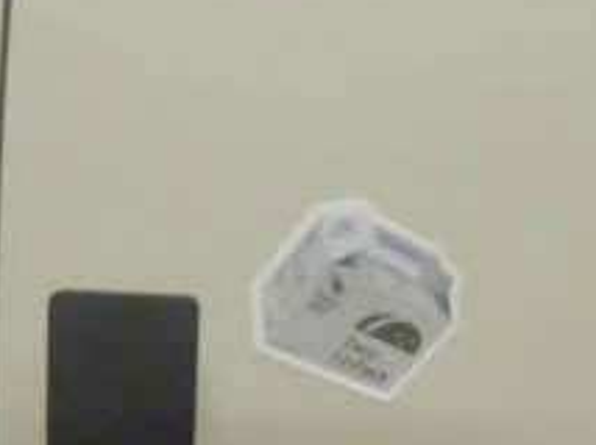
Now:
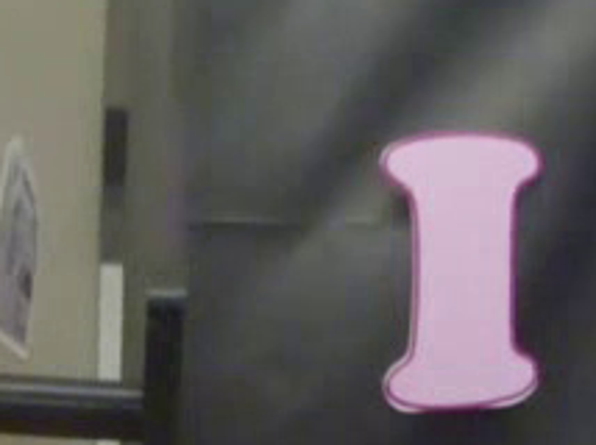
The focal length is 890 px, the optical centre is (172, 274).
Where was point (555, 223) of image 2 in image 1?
out of view
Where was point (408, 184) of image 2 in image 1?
out of view
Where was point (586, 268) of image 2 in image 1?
out of view
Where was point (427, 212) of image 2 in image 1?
out of view
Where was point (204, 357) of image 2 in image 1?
hidden
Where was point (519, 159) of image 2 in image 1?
out of view
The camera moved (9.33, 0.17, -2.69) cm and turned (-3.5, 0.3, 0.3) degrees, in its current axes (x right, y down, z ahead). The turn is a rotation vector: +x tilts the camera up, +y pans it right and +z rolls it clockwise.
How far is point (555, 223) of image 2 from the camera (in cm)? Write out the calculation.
Same point in image 1: out of view, so can't triangulate
Estimated depth: about 31.5 cm
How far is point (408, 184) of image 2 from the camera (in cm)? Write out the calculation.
Same point in image 1: out of view, so can't triangulate
Estimated depth: about 31.3 cm
